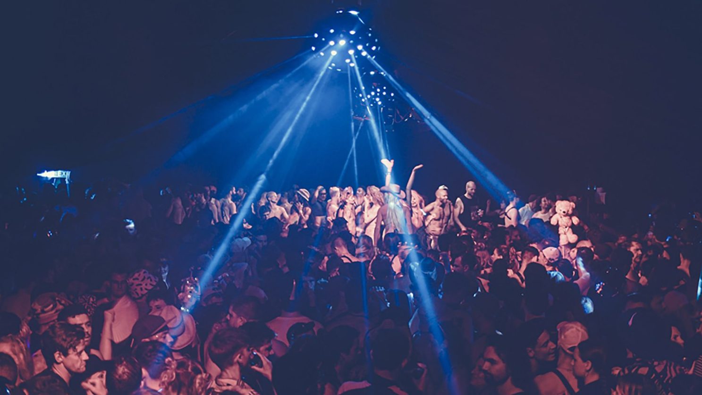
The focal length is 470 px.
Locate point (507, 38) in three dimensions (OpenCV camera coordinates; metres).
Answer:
(3.12, -3.17, 9.38)

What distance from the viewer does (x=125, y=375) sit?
94.9 inches

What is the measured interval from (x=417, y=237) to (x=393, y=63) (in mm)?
6520

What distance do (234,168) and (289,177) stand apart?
256 centimetres

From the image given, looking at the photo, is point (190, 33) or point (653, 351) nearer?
point (653, 351)

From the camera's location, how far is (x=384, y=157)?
1692 cm

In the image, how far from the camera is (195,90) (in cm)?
1194

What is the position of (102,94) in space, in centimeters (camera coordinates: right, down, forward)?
(-512, -213, 969)

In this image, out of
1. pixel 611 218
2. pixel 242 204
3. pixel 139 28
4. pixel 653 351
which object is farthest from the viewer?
pixel 242 204

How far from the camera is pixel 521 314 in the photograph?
310cm

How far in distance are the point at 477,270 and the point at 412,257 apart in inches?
27.1

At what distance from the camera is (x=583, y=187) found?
1109cm

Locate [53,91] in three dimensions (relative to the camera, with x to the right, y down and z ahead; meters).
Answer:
(-5.55, -1.97, 8.76)

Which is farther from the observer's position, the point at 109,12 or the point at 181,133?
the point at 181,133

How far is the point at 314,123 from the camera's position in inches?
708

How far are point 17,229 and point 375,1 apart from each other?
7095 mm

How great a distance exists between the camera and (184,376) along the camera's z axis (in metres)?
2.53

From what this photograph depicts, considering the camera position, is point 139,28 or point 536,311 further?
point 139,28

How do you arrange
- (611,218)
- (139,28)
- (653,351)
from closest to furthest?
1. (653,351)
2. (611,218)
3. (139,28)

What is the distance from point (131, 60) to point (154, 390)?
8.27m

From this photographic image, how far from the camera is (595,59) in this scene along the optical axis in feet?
29.1

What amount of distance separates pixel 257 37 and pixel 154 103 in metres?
3.17

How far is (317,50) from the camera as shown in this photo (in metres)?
10.6
